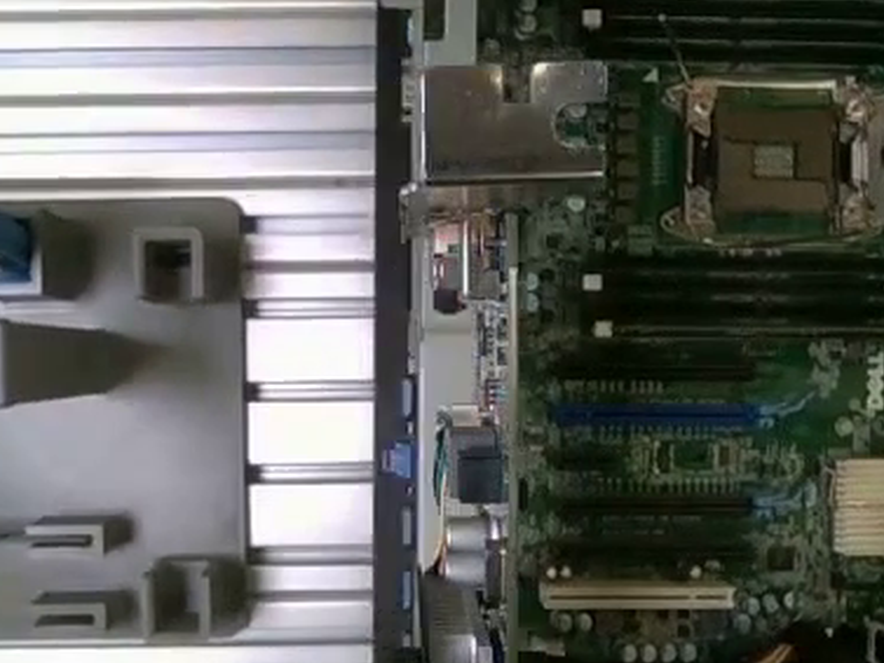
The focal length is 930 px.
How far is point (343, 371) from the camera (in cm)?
43.7
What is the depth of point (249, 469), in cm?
43.9
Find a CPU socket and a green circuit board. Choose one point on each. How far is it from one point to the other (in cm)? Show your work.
CPU socket: pixel (784, 160), depth: about 41.2 cm
Green circuit board: pixel (789, 413), depth: about 41.8 cm
Offset across the image: about 11.4 cm
Depth offset = 41.8 - 41.2 = 0.6 cm
Total distance = sqrt(offset across the image^2 + depth offset^2) = sqrt(11.4^2 + 0.6^2) = 11.4 cm
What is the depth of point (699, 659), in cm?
42.0
